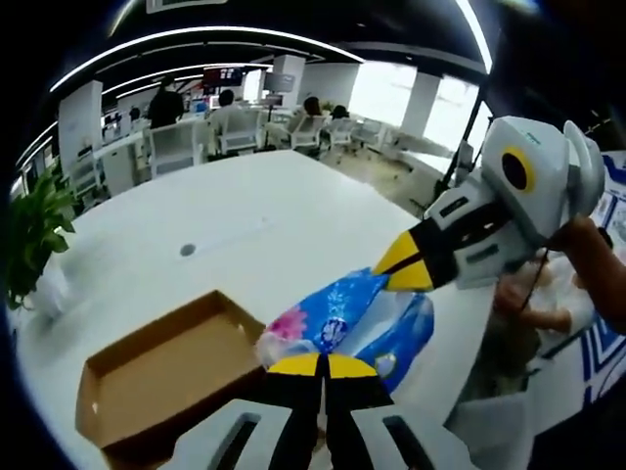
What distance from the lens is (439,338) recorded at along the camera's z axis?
35.3 centimetres

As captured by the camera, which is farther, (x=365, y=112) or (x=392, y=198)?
(x=365, y=112)

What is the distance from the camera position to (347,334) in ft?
0.432

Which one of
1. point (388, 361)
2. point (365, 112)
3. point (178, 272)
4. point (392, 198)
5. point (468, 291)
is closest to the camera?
point (388, 361)

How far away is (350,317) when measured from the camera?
13.6cm

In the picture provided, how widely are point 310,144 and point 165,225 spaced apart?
102.04 inches

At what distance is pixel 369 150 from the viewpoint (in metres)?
4.087

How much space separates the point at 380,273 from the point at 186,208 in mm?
607

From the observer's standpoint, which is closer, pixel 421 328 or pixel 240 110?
pixel 421 328

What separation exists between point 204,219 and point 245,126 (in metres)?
2.082

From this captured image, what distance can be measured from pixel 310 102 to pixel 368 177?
1.435 meters

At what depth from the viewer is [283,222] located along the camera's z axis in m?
0.534

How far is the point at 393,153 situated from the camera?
389.2cm

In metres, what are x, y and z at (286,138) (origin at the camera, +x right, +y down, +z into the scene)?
(-0.512, -1.592, 2.417)

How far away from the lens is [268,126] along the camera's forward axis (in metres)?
2.545

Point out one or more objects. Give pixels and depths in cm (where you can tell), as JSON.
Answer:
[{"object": "white table", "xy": [244, 225], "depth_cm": 49.9}, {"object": "open cardboard shoe box", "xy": [156, 377]}, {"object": "blue plastic package", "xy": [337, 318], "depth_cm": 13.5}]

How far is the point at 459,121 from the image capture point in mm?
2768

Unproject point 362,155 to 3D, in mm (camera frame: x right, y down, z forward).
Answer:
(794, -2123, 3886)
